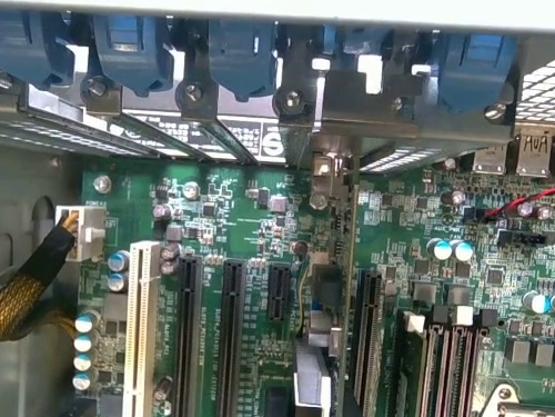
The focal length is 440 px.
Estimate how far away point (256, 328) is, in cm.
20.5
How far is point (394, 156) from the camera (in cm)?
12.2
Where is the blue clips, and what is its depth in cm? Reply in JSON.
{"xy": [242, 58], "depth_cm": 7.6}
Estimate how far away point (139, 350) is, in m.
0.195
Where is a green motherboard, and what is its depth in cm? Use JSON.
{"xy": [242, 219], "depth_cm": 20.2}
